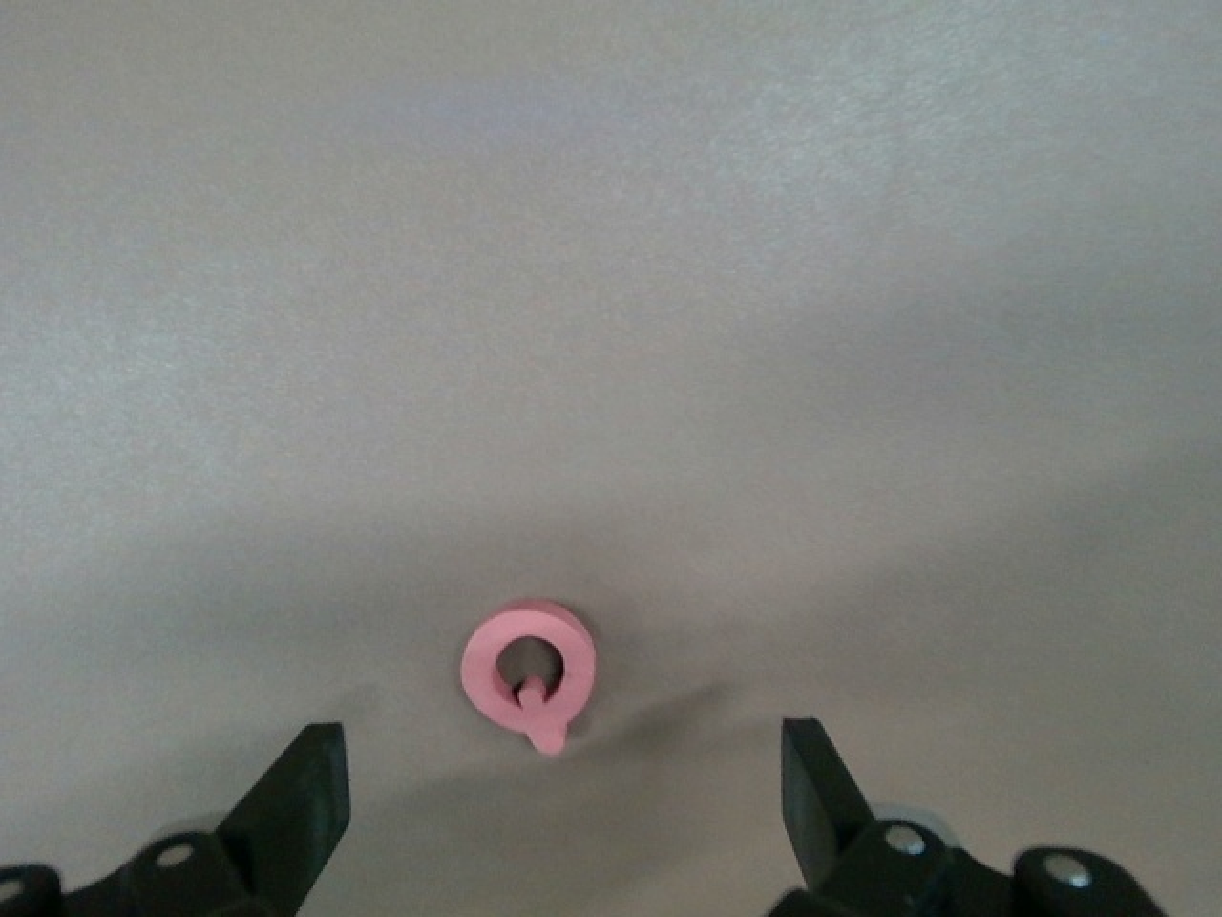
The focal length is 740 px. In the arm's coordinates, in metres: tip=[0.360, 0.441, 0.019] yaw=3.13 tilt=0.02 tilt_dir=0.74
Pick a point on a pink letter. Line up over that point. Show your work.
Pink letter: pixel (529, 669)
Going straight down, the gripper lands at: (571, 695)
Gap right in the image ≈ -0.011 m
Gap up in the image ≈ 0.004 m
Image right, in the arm's axes = (cos(yaw), sin(yaw)) = (cos(3.13), sin(3.13)) = (-1.000, 0.012)
Image up, in the arm's axes = (-sin(yaw), cos(yaw)) = (-0.012, -1.000)
Move = gap right · image right + gap up · image up = -0.011 · (-1.000, 0.012) + 0.004 · (-0.012, -1.000) = (0.011, -0.004) m
Goal = tip + move = (0.360, 0.441) + (0.011, -0.004) = (0.371, 0.437) m
Distance to move = √(0.011² + (-0.004)²) = 0.012 m
Lined up before moving (within 0.02 m)? 0.012 < 0.02, so yes
